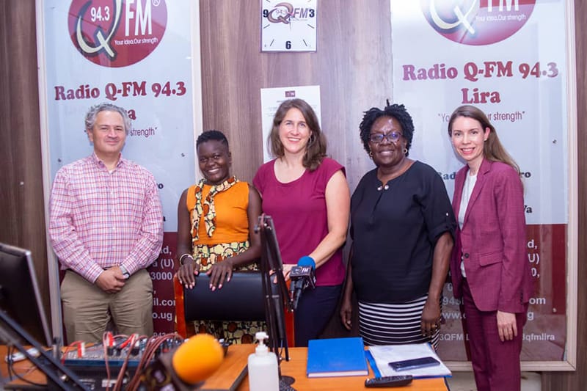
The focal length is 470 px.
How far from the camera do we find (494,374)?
2164mm

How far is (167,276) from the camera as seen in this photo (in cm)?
308

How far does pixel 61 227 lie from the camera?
8.46ft

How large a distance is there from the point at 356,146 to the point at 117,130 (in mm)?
1427

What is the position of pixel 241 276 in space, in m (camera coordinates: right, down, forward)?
(-0.23, 0.35, 2.02)

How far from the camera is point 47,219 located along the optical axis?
10.3 ft

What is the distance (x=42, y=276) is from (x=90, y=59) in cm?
149

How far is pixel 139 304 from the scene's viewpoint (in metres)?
2.71

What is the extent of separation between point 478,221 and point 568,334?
1.17 meters

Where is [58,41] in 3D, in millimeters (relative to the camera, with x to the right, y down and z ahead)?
(-1551, -1016, 3094)

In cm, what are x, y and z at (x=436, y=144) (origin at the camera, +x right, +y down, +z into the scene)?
(86, -31, 284)

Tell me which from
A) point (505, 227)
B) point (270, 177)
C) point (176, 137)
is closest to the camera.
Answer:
point (505, 227)

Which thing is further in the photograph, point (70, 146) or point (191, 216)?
point (70, 146)

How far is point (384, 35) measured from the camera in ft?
9.30

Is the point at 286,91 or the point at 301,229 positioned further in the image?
the point at 286,91

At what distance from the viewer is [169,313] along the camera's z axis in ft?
10.1

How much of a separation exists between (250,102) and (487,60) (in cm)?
144

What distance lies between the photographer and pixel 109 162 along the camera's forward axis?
2770mm

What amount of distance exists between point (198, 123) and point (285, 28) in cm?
80

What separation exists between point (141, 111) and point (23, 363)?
1995 mm

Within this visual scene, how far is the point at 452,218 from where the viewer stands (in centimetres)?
223

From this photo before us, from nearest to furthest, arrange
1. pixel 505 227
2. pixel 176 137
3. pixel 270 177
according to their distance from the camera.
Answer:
pixel 505 227 < pixel 270 177 < pixel 176 137
